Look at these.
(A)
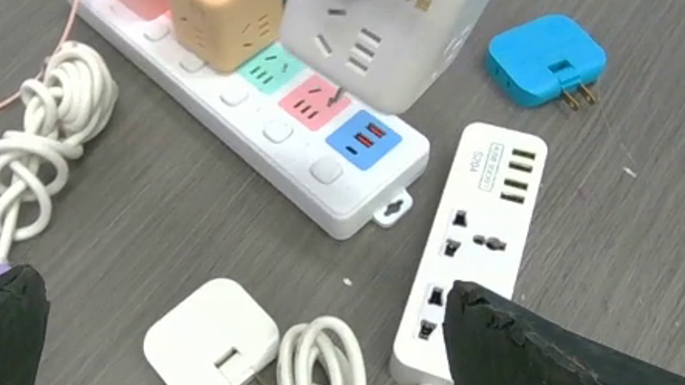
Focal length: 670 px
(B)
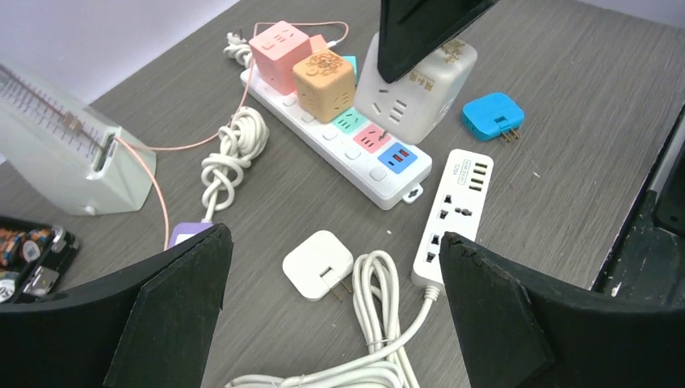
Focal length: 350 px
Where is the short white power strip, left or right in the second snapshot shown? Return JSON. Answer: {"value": "right"}
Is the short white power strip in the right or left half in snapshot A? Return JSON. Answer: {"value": "right"}
